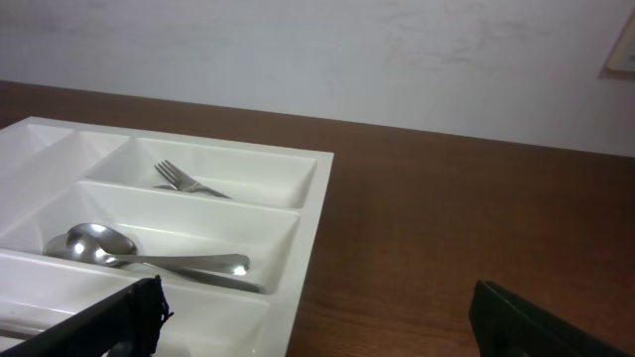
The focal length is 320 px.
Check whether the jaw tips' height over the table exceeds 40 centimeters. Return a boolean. False
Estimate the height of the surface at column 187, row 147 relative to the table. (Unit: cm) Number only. 5.2
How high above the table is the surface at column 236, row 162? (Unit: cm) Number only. 3.7
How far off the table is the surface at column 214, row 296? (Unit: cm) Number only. 5.4
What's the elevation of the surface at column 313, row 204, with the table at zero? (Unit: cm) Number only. 4.9
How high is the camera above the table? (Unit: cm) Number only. 25.7
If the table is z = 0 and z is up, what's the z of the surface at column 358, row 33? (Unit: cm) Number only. 16.5
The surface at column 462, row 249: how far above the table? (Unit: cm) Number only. 0.0
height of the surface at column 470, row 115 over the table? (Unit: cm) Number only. 4.4
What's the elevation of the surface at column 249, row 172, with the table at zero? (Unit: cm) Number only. 2.5
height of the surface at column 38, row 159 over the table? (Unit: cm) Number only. 5.2
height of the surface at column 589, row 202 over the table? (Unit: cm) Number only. 0.0
